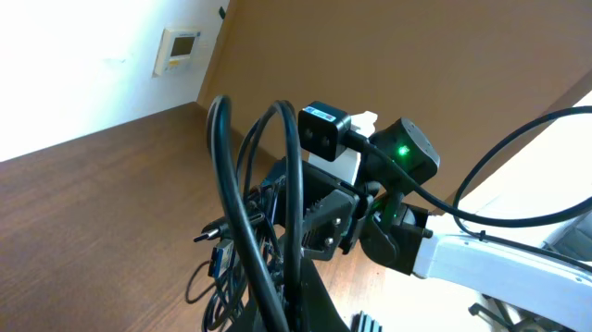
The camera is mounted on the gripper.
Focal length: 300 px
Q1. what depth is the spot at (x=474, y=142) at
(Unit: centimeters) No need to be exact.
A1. 78 centimeters from the camera.

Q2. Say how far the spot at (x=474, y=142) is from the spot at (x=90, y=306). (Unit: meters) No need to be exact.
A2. ~0.89 meters

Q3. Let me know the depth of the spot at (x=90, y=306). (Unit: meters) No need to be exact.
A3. Around 0.45 meters.

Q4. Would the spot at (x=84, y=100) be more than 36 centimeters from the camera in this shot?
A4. Yes.

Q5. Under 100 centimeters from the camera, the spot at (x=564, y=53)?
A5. Yes.

